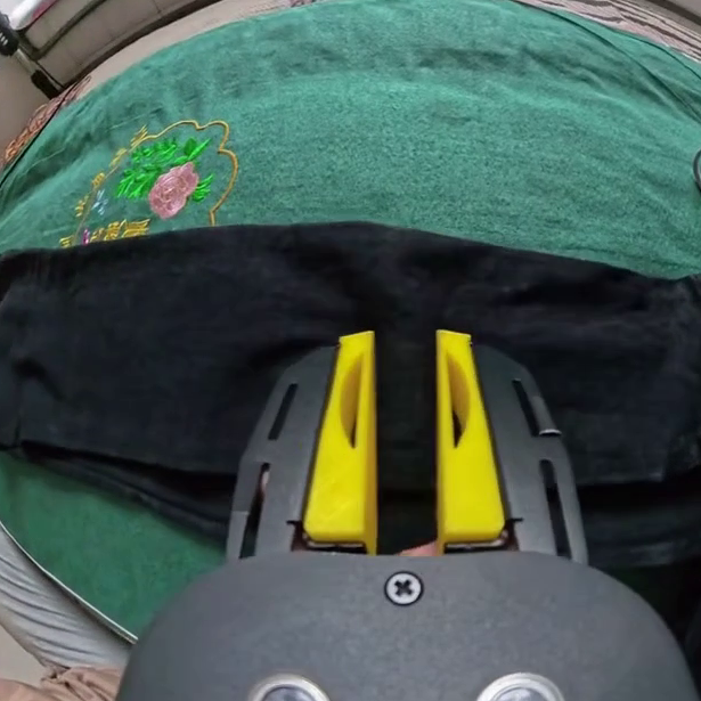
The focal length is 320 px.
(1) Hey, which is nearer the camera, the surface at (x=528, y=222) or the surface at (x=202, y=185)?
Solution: The surface at (x=528, y=222).
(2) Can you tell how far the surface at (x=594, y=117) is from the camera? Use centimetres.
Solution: 23.2 cm.
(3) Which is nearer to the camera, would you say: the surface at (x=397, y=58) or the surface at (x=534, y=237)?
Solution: The surface at (x=534, y=237).
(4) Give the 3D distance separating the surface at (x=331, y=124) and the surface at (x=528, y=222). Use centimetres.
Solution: 22.0 cm.
